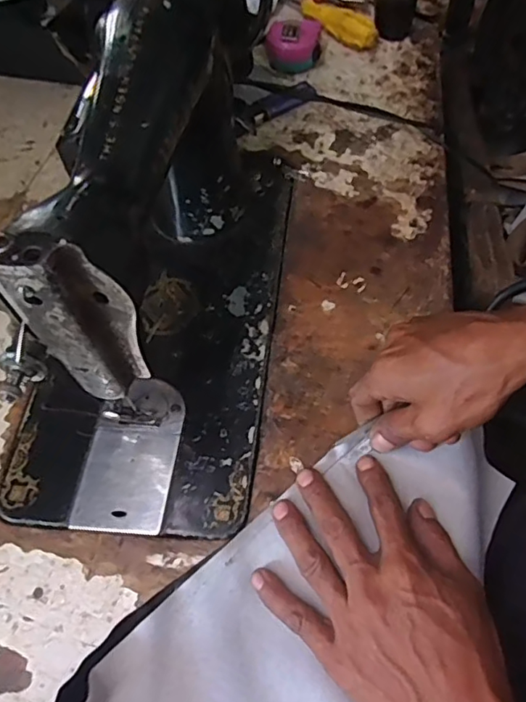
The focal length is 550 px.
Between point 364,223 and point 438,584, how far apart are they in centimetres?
32.2

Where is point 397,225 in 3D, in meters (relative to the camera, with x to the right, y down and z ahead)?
(0.129, -0.116, 0.499)

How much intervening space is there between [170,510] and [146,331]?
15.2cm

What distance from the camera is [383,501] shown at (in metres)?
0.351

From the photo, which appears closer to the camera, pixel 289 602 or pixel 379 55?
pixel 289 602

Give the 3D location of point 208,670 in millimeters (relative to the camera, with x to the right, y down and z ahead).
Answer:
(-30, 194, 337)

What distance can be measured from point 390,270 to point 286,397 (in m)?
0.151

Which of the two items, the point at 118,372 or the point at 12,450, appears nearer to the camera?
the point at 118,372

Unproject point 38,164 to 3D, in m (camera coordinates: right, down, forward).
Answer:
(-0.213, -0.181, 0.563)

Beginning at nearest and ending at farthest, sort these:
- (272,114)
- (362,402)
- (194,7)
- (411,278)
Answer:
(362,402)
(194,7)
(411,278)
(272,114)

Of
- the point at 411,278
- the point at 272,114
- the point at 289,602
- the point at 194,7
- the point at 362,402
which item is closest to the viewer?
the point at 289,602

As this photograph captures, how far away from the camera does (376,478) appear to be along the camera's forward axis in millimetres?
366

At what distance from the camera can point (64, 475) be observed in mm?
409

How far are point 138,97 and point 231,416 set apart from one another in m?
0.225

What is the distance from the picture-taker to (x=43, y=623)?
14.26 inches

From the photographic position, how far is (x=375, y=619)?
11.98 inches

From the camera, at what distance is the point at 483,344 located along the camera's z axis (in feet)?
0.997

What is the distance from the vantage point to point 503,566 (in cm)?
45.7

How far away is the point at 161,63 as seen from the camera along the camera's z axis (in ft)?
1.201

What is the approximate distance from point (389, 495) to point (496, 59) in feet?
2.838

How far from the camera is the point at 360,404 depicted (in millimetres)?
377

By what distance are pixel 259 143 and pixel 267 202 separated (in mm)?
81

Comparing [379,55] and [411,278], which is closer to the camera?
[411,278]
